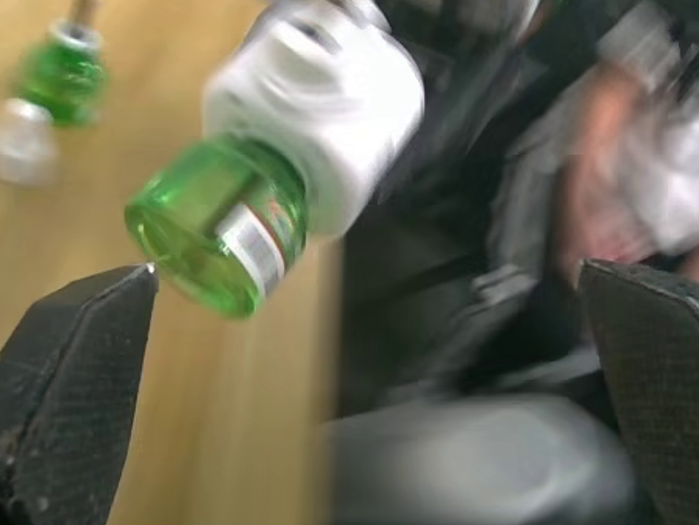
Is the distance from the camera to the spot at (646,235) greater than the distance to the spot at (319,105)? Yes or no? Yes
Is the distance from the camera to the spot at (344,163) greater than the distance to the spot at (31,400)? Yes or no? Yes
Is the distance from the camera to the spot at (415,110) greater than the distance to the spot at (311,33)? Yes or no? Yes
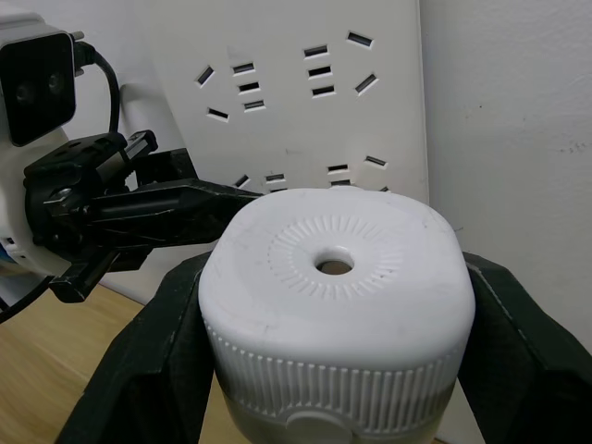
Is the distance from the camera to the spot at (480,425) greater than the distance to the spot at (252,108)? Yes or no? No
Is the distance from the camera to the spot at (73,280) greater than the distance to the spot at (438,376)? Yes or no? Yes
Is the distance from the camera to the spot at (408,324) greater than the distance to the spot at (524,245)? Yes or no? No
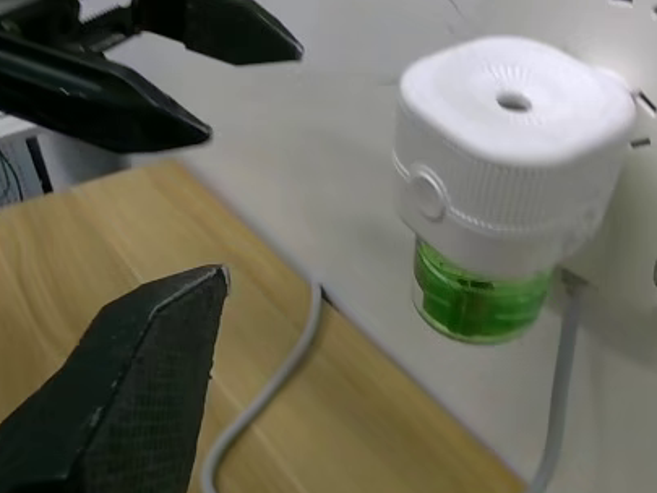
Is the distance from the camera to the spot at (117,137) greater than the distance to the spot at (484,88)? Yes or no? Yes
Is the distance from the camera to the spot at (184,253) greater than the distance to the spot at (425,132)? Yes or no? Yes
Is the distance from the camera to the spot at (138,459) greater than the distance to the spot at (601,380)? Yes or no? No
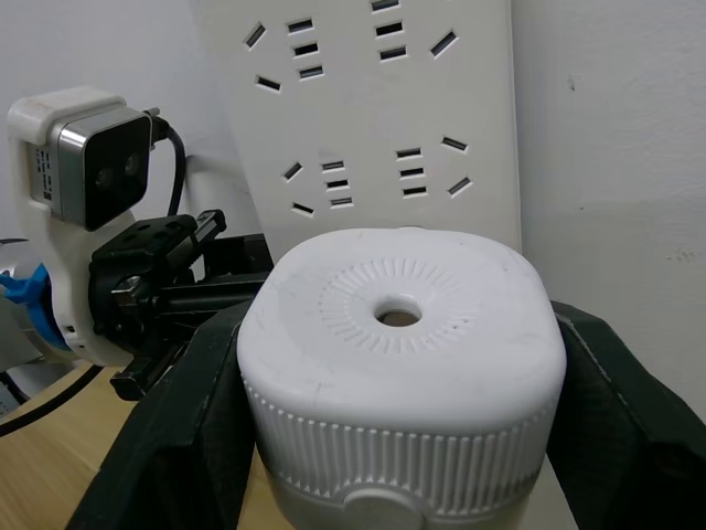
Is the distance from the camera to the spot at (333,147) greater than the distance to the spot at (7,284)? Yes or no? No
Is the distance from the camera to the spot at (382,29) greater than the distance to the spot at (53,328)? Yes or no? No
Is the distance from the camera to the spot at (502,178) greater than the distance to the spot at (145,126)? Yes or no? No
